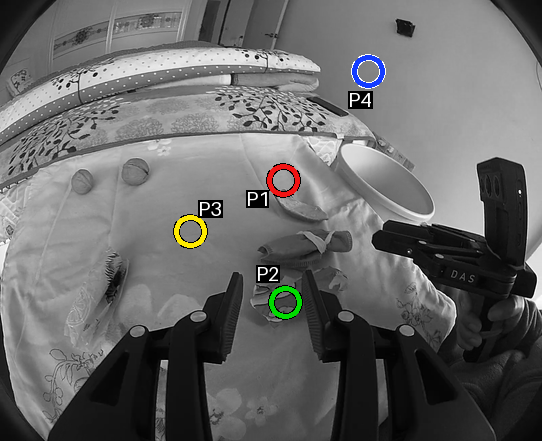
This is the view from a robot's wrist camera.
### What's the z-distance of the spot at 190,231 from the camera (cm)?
20.4 centimeters

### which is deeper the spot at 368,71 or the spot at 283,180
The spot at 368,71

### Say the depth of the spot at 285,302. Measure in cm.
15.2 centimeters

